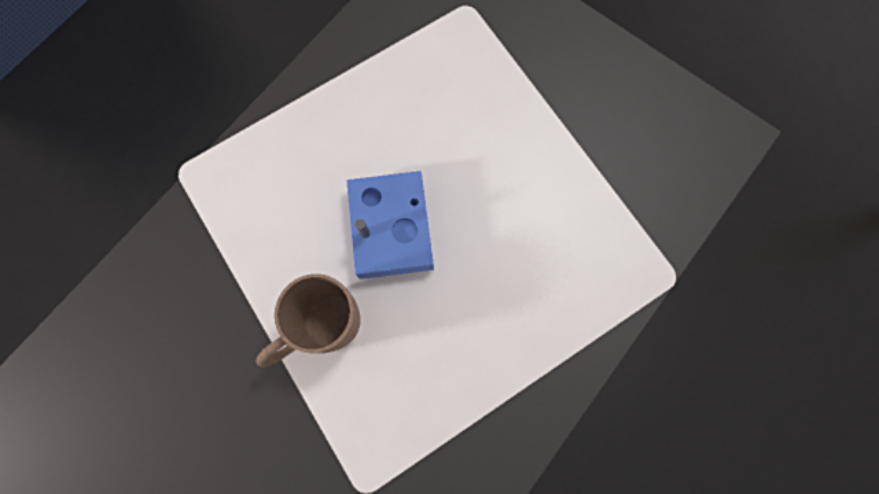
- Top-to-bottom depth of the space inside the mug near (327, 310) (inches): 3.4 inches
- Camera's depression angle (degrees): 77 deg
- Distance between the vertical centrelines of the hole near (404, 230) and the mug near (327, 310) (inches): 5.0 inches
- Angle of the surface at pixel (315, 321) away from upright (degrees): 90 deg
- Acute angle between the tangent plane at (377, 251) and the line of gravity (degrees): 90 deg
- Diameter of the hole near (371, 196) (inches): 0.9 inches
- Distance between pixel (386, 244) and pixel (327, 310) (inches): 4.0 inches
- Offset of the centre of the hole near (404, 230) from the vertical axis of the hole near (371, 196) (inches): 2.2 inches
